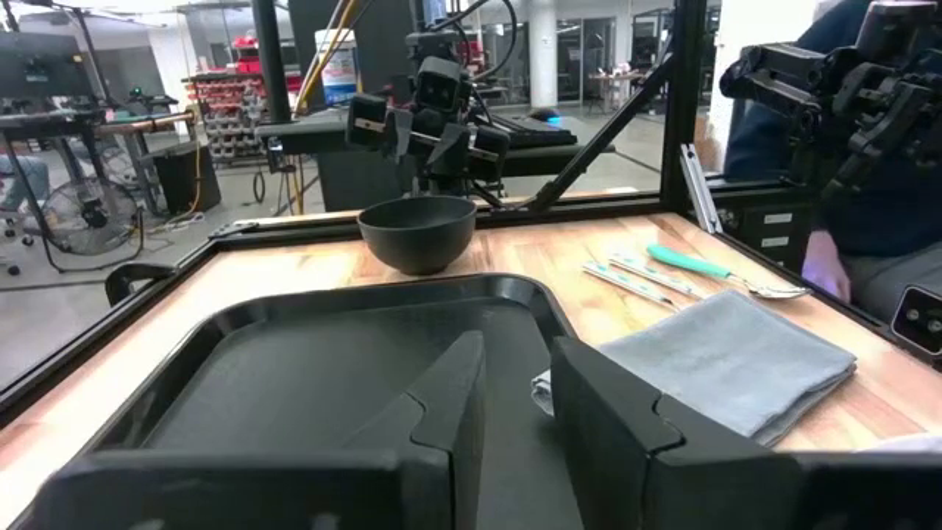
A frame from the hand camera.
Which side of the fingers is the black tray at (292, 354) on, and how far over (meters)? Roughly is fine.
left 0.19 meters
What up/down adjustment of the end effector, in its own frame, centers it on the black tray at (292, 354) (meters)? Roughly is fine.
down 0.18 meters
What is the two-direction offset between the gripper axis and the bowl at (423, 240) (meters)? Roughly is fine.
left 0.07 meters / down 0.10 meters
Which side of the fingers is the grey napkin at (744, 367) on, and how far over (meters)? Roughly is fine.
right 0.19 meters
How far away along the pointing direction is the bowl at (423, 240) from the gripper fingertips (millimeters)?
around 430 millimeters
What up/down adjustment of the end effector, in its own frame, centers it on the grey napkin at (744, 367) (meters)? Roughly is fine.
down 0.14 meters
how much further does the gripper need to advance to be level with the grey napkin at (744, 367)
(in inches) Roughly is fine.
around 8 inches
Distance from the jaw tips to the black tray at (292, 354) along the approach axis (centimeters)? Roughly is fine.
around 30 centimeters
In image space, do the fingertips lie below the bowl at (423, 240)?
yes
